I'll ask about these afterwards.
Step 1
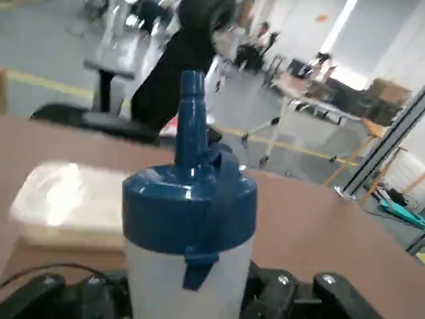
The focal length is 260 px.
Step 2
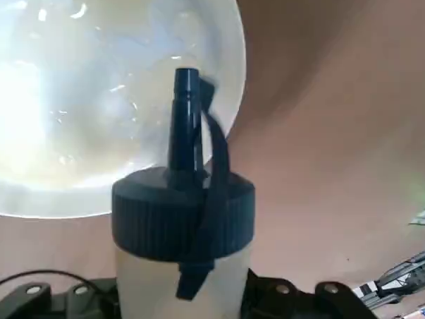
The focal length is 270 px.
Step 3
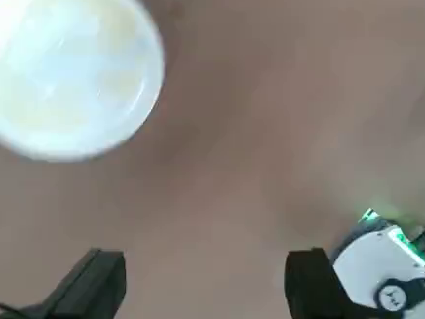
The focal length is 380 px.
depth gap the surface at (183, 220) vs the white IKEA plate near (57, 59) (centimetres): 15
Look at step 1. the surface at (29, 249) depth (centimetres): 35
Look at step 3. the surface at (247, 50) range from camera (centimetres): 44
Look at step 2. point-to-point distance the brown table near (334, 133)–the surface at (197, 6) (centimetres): 16
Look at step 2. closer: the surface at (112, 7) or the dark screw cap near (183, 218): dark screw cap near (183, 218)
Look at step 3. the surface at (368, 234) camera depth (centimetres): 65
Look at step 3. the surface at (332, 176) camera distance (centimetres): 57
